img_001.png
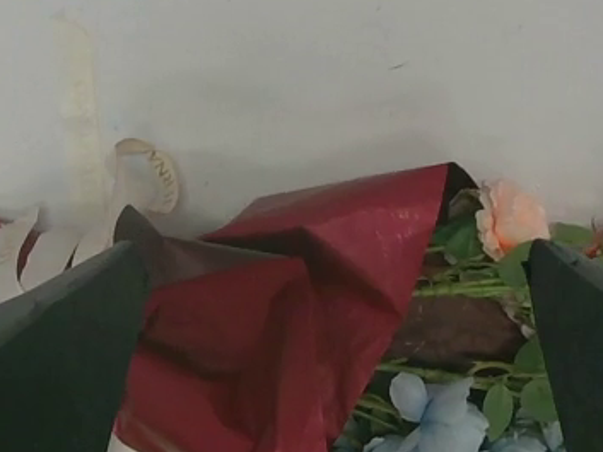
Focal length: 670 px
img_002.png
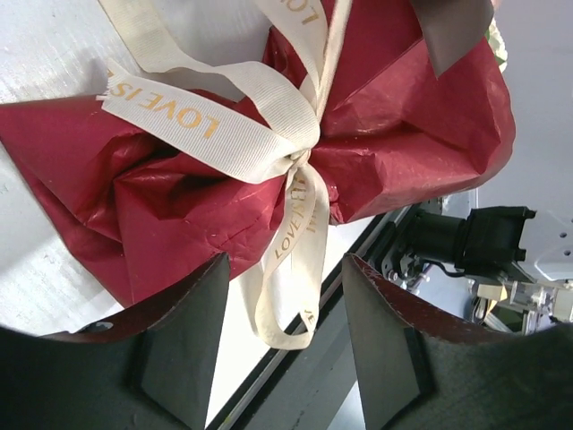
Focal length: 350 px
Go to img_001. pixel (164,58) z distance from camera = 50 cm
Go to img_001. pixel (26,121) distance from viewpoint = 50 cm
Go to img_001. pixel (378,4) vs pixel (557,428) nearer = Pixel (557,428)
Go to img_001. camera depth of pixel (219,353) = 39 cm
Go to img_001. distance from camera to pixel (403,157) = 50 cm
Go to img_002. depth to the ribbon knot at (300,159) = 18 cm
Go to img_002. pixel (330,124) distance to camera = 20 cm
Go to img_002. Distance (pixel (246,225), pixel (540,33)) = 61 cm
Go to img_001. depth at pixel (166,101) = 50 cm
